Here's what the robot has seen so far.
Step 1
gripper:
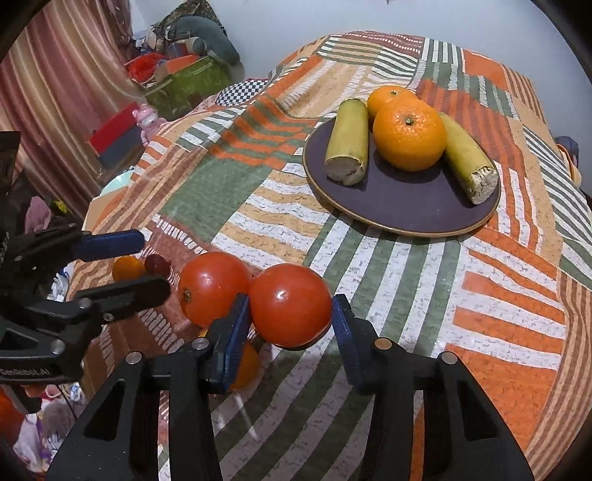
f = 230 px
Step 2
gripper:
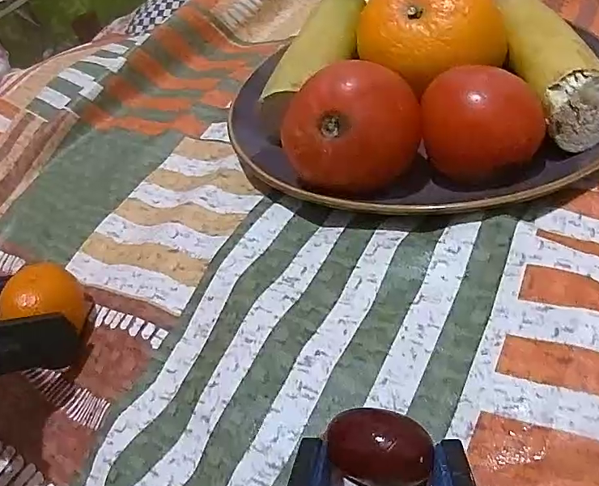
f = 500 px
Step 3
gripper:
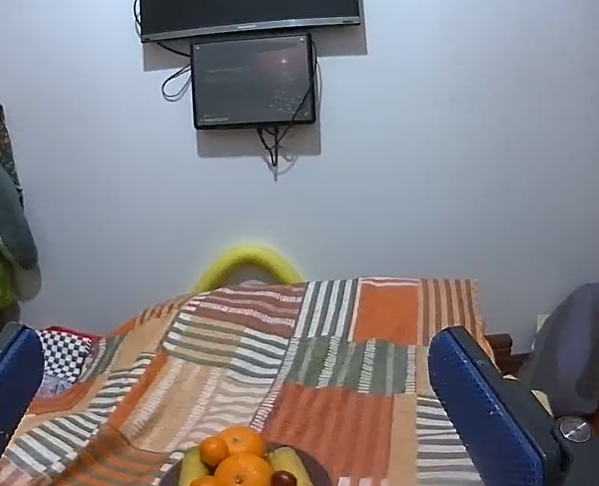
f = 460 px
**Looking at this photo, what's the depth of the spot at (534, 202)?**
approx. 150.3 centimetres

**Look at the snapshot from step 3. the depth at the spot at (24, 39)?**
approx. 144.2 centimetres

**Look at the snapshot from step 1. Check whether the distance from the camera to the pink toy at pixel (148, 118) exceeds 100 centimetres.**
no

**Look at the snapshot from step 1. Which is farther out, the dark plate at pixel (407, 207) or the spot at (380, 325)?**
the dark plate at pixel (407, 207)

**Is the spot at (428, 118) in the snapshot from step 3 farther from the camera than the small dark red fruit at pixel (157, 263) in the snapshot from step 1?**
yes

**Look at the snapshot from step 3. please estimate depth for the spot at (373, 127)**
approx. 147.5 centimetres

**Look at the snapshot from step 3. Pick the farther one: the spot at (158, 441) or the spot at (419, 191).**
the spot at (419, 191)

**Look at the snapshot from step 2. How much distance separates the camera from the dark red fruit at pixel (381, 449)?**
approx. 10.8 centimetres

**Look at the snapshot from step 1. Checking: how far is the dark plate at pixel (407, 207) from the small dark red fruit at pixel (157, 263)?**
approx. 20.7 centimetres

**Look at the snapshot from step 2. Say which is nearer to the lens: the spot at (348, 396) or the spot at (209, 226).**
the spot at (348, 396)

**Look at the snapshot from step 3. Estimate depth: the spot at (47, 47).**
approx. 145.1 centimetres

